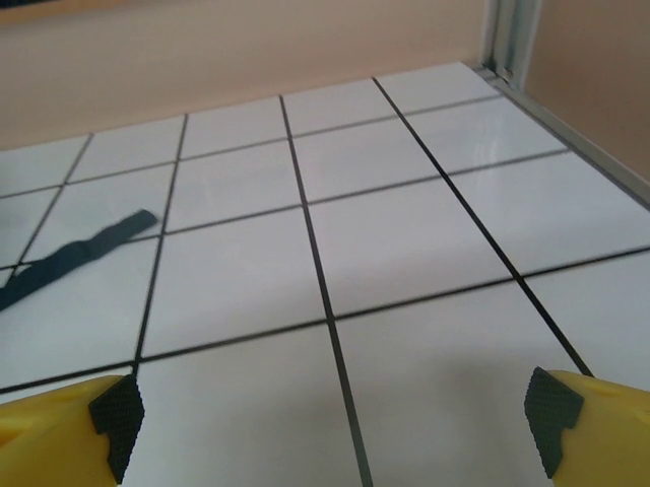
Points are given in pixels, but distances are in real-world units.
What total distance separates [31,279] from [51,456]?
236 millimetres

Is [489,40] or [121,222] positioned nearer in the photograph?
[121,222]

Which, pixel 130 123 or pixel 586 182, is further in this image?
pixel 130 123

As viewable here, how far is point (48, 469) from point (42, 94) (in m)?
0.47

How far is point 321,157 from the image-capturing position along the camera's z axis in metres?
0.32

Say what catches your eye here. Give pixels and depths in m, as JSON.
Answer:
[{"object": "dark strap", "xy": [71, 259], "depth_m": 0.261}]

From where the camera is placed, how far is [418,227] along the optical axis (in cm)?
24.6

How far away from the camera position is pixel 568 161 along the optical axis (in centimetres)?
27.6

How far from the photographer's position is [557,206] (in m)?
0.24

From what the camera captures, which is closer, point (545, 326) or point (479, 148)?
point (545, 326)

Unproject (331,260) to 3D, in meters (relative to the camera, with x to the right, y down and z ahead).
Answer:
(0.004, 0.007, 0.236)

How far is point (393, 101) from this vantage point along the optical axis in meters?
0.38

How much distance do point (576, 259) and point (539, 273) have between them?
2.3 centimetres

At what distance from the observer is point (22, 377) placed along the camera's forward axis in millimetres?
202

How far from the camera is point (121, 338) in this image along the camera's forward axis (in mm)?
213

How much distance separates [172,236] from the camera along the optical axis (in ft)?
0.89

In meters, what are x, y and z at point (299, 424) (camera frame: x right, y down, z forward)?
(-0.011, 0.074, 0.167)

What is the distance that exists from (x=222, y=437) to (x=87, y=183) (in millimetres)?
271
